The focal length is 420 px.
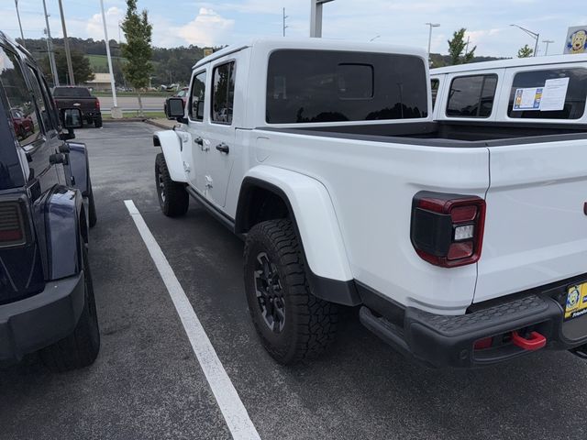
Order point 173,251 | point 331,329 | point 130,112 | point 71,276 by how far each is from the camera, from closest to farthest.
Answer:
1. point 71,276
2. point 331,329
3. point 173,251
4. point 130,112

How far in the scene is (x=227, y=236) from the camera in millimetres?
5266

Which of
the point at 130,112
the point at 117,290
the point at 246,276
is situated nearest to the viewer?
the point at 246,276

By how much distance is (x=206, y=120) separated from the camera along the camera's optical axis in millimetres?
4219

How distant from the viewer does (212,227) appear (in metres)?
5.62

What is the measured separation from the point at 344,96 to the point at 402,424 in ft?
7.98

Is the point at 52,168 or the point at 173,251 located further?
the point at 173,251

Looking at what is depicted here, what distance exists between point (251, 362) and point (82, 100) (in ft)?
64.3

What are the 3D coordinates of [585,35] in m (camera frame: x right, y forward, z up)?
(10.53, 15.30, 6.66)

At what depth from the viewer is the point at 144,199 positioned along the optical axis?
7.07 m

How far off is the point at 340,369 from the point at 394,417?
0.48 meters

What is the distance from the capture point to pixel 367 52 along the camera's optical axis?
3496 millimetres

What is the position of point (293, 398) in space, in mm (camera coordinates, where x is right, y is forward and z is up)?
(-3, 2438, -1024)

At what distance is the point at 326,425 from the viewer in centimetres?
223

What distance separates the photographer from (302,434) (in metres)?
2.17

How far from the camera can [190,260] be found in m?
4.51

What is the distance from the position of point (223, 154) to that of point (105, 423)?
2.22 metres

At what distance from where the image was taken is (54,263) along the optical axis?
202 cm

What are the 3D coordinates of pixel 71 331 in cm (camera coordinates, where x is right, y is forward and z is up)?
(-107, 204, -54)

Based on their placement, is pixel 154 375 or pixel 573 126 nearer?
pixel 154 375

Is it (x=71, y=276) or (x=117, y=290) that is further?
(x=117, y=290)

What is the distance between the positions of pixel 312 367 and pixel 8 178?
197 cm

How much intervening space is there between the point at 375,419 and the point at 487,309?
928 millimetres
